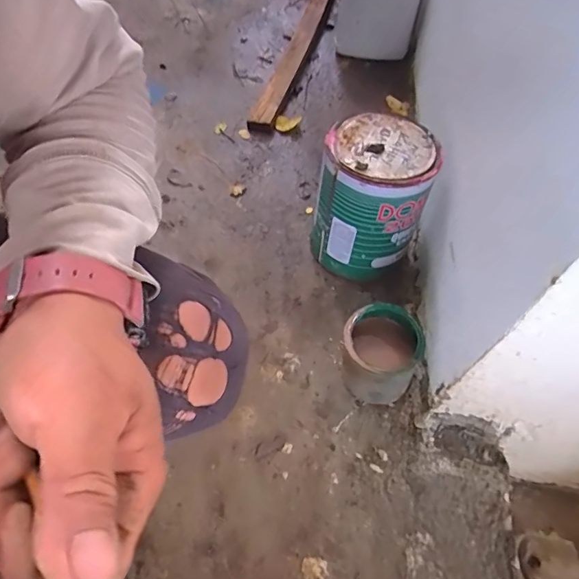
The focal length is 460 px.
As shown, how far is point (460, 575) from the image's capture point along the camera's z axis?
522mm

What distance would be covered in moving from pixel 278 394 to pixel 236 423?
7.1cm

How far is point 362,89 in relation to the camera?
103.6 cm

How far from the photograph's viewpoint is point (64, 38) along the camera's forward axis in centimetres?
24.6

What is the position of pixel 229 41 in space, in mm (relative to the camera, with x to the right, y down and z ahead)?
(-140, -574, 1056)

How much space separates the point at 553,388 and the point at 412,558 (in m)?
0.251

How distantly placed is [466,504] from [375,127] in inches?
19.88

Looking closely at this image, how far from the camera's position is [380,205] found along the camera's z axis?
614 mm

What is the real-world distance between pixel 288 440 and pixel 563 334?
35.6 cm

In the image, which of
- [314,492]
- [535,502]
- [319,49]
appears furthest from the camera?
[319,49]

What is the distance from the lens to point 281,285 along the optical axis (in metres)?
0.743

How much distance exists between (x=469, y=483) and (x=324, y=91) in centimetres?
78.6

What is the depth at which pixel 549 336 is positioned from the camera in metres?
0.397

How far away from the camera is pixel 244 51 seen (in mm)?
1060

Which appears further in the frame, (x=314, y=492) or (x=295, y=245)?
(x=295, y=245)

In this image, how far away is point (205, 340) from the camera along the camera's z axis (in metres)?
0.286

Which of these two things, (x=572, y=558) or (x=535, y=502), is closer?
(x=572, y=558)

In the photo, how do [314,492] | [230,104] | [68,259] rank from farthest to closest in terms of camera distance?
[230,104], [314,492], [68,259]

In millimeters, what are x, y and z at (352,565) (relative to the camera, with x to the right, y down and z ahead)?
(72, 317, 531)

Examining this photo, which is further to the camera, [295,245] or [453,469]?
[295,245]

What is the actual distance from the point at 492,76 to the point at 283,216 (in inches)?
19.34

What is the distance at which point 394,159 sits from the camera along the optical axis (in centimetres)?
61.8

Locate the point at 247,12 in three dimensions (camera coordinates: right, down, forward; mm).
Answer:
(-100, -661, 1089)
